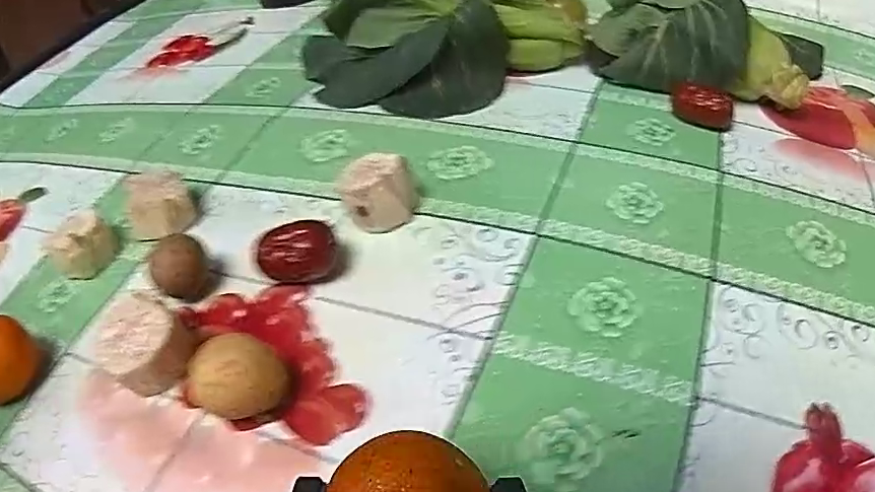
Prompt: The red date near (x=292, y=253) would vanish from the frame earliest under a pan in which direction, left or right?
a: left
b: right
Response: b

Prompt: Which side of centre, left or right, is the only one the red date is present in?
a: right
b: left
Response: b

